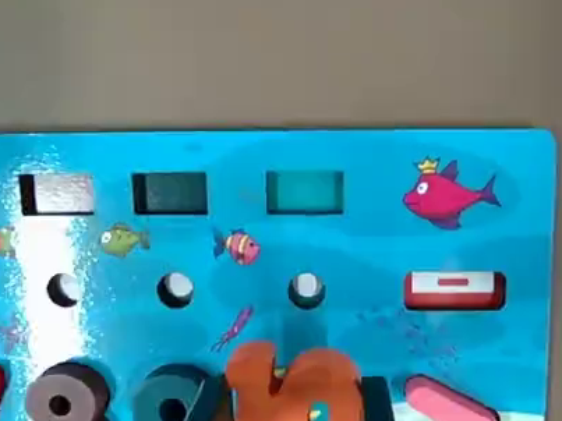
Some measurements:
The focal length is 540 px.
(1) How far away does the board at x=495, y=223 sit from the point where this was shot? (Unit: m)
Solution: 0.174
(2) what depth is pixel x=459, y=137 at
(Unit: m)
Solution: 0.172
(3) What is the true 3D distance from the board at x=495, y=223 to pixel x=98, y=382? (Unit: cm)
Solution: 14.8
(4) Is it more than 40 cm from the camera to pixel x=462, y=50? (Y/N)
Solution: N
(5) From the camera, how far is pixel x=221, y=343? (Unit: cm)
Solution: 19.1
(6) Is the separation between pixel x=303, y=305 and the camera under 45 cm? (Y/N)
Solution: Y
